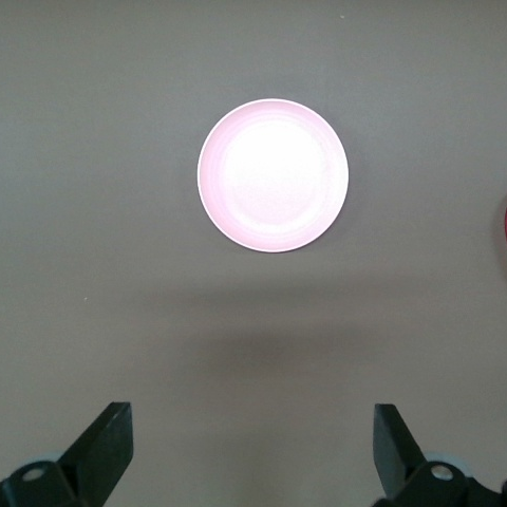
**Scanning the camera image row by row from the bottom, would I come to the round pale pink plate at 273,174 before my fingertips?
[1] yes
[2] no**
2

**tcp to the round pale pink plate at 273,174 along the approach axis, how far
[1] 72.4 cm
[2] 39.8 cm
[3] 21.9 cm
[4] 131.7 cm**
2

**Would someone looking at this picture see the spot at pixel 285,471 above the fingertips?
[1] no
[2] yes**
1

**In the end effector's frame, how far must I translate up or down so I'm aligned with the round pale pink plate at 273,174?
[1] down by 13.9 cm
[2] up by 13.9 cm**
2

